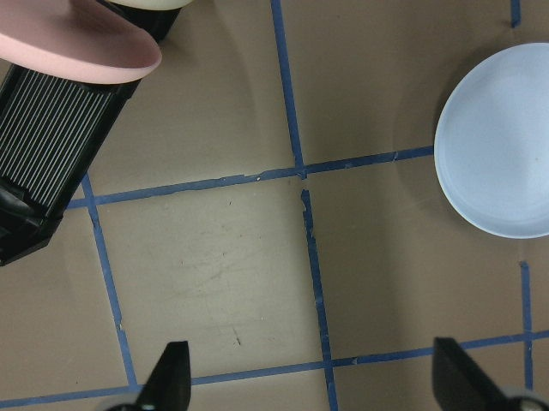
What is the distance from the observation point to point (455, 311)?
47.3cm

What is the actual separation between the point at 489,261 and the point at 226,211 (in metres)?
0.310

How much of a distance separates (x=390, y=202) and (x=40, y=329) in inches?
17.43

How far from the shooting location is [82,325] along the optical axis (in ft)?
1.571

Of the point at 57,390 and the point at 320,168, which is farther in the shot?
the point at 57,390

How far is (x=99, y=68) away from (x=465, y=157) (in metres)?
0.369

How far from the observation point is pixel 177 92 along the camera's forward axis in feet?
1.408

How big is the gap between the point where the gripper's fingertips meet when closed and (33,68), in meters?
0.252

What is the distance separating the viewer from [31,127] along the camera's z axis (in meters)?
0.423

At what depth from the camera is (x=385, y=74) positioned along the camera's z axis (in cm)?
42.5

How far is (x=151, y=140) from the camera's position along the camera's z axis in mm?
438

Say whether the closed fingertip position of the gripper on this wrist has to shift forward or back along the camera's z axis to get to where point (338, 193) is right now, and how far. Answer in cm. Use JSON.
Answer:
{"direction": "forward", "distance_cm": 28.8}

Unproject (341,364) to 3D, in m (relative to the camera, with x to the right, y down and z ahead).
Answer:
(0.079, 0.192, 0.485)

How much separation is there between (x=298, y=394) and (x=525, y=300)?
294mm

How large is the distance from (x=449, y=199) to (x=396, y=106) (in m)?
0.115

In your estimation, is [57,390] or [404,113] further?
[57,390]

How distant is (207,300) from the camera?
47.2 cm

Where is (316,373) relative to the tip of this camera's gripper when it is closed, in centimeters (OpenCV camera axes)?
(3.7, 14.7, 32.7)

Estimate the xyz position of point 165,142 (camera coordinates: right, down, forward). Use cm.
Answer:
(-12.3, -7.1, 43.9)

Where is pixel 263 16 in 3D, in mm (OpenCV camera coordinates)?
(-14, -199, 415)

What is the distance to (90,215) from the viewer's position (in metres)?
0.454

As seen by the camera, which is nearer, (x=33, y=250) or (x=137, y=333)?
(x=33, y=250)

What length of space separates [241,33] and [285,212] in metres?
0.198

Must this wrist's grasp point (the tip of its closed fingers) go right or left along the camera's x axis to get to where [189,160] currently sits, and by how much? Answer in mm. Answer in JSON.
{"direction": "left", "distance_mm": 110}

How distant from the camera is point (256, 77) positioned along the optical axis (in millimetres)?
426
